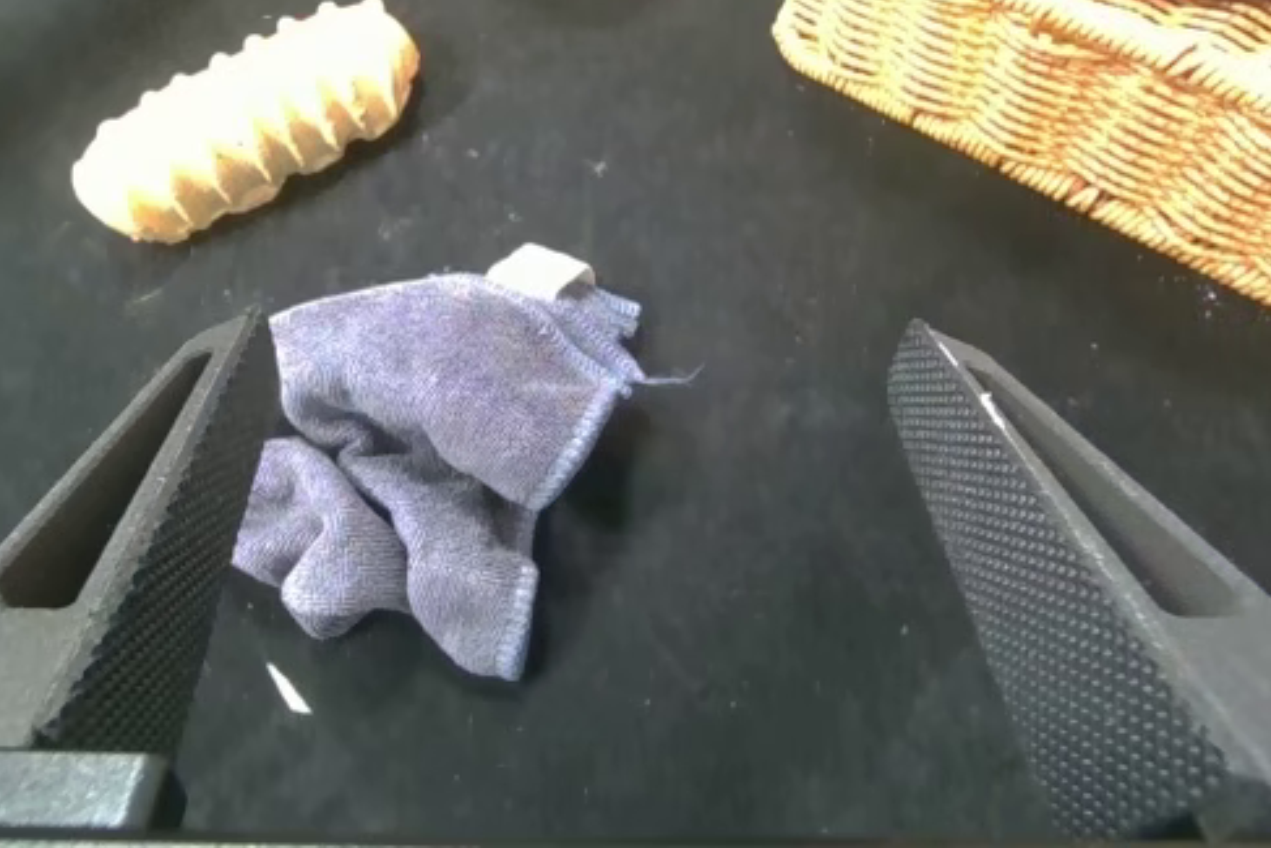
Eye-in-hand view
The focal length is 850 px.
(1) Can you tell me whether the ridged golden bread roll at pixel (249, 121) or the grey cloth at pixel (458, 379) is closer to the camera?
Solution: grey cloth
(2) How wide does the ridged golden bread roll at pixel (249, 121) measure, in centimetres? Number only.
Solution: 6.1
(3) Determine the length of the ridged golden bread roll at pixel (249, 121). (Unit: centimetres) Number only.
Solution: 14.3
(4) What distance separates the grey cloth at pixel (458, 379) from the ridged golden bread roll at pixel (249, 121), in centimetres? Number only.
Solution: 16.3
